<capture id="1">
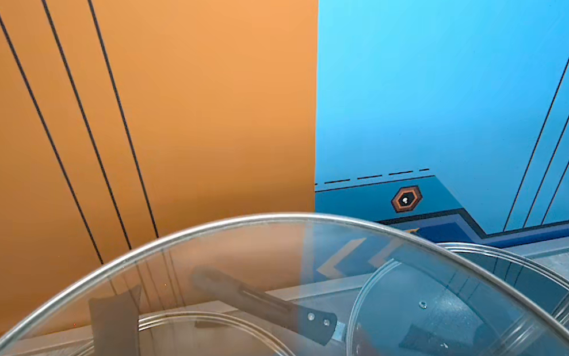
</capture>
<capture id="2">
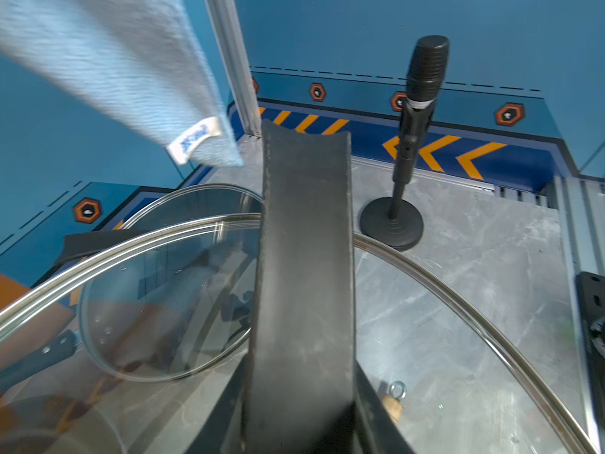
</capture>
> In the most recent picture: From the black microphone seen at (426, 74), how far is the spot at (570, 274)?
37.9 cm
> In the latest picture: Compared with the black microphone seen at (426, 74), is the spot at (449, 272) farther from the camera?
yep
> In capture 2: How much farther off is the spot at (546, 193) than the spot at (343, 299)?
44.0 cm
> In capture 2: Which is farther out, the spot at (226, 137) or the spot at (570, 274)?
the spot at (570, 274)
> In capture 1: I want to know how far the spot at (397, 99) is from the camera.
45.0 cm
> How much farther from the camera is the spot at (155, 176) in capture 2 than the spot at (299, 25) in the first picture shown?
16.2 cm
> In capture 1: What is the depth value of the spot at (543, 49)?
44.6 cm
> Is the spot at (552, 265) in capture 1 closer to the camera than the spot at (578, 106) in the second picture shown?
nope
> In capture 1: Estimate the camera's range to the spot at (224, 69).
39.8 cm
